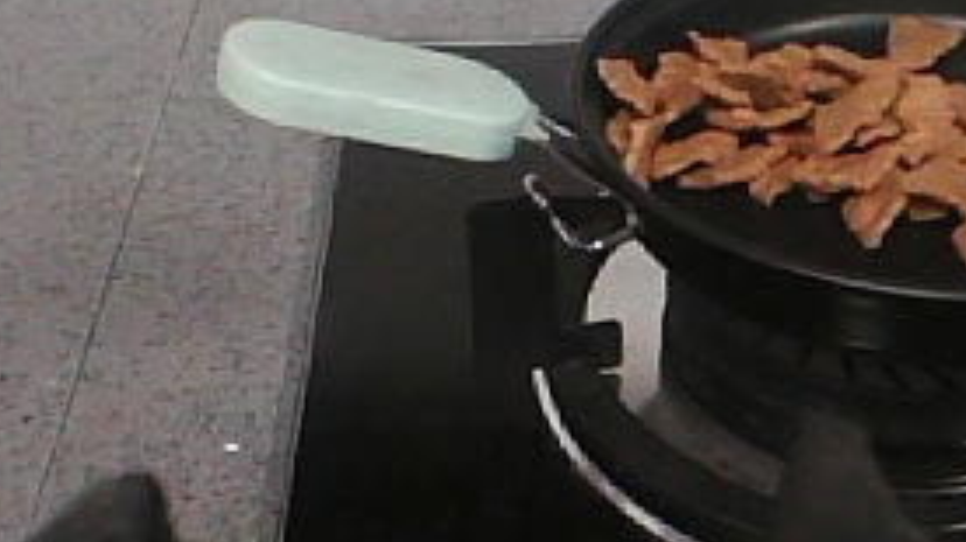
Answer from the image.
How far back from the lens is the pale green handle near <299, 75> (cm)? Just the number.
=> 34.0
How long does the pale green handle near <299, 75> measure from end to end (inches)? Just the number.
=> 2.6
